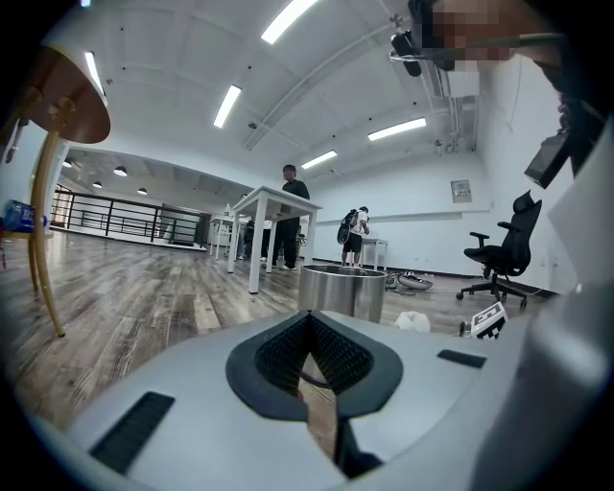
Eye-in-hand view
The spot at pixel (x=398, y=225) lies at roughly 3.47 m from the camera.
The distance from the camera to the spot at pixel (x=177, y=222) is 4.22 m.
The estimated depth of the spot at pixel (x=295, y=147) from the camera is 3.95 m.
As far as I can tell, the spot at pixel (x=382, y=288) is 0.31 m from the camera.
The z-distance from the camera to the spot at pixel (x=410, y=168) is 3.17 m.
The distance between the lens and the spot at pixel (x=212, y=208) is 5.70 m.
The distance from the camera to the spot at pixel (x=412, y=171) comes out to 3.13 m.
